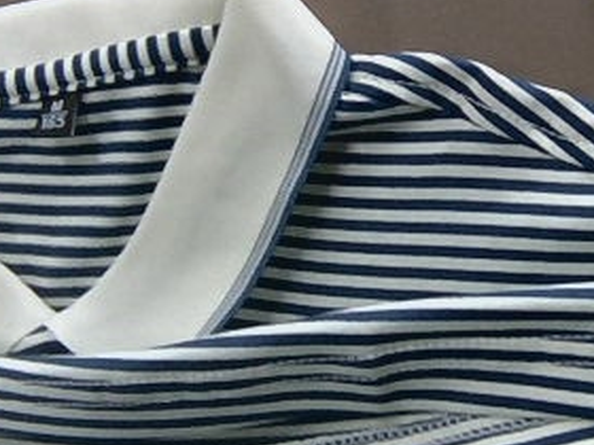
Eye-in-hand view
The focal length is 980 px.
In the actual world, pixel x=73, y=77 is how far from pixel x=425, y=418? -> ~0.144 m
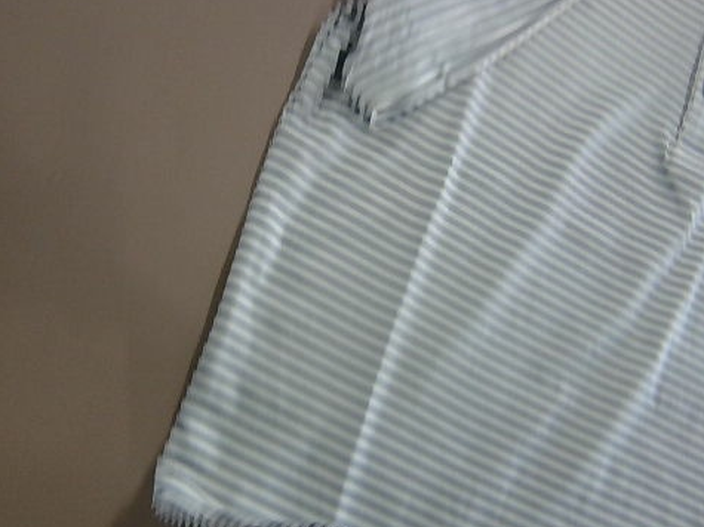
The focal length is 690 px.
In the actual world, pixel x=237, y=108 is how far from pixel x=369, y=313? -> ~0.116 m
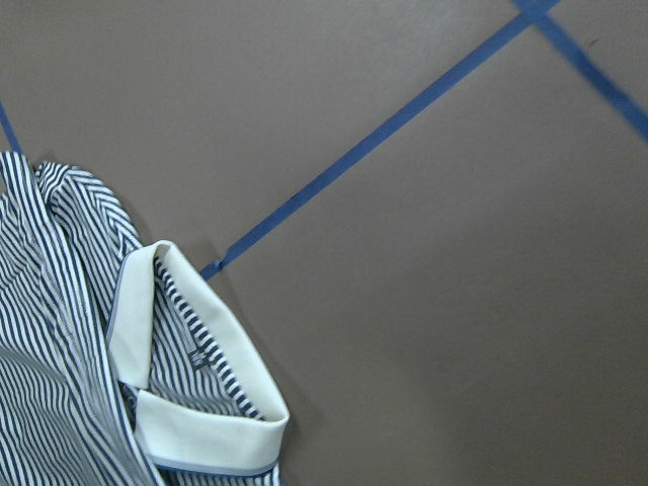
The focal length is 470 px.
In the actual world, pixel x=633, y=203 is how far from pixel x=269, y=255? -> ~0.223 m
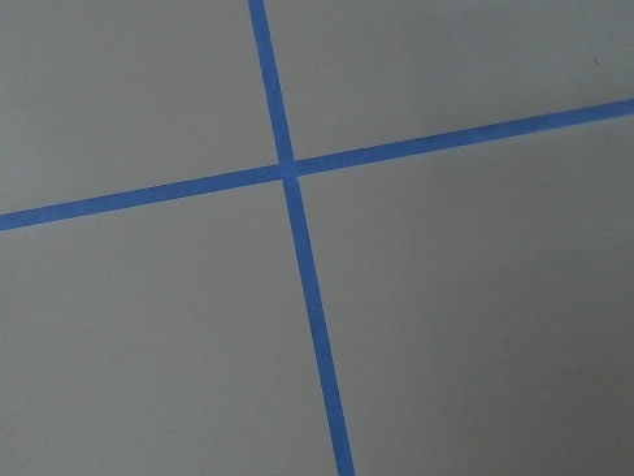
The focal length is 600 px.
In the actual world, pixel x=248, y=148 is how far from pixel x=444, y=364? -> ~0.181 m
